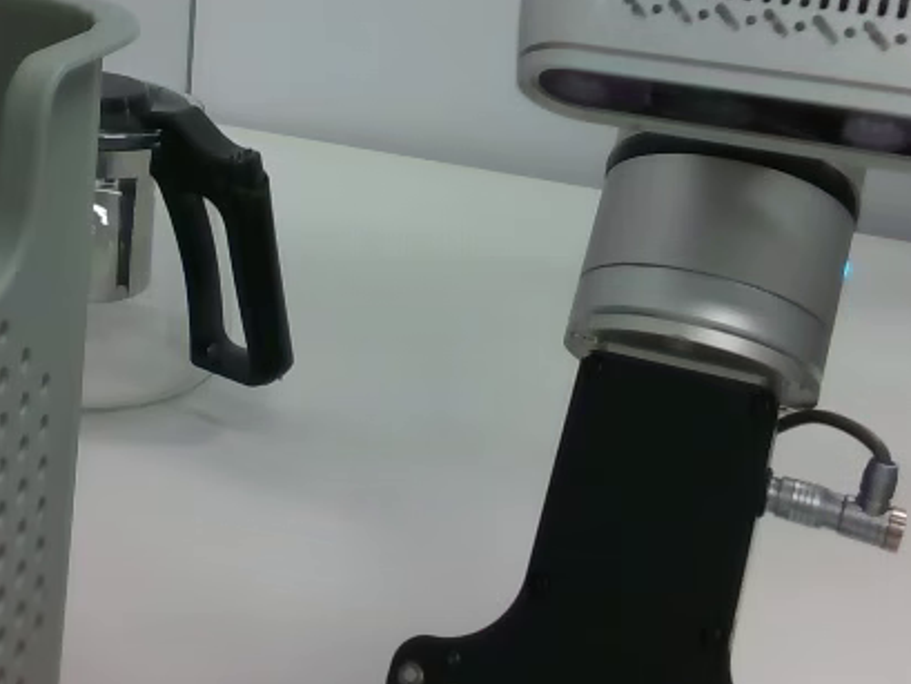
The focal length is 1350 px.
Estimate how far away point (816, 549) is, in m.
0.480
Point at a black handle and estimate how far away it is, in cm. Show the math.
Location: (199, 165)
Endpoints: (195, 108), (255, 385)
Apparent size = √((255 − 195)² + (385 − 108)²) = 283 px
Physical size ≈ 10.7 cm
Depth = focal length × physical size / apparent size = 1350 × 10.7 / 283 = 51.0 cm
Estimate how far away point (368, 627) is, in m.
0.414
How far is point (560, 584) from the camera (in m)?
0.269
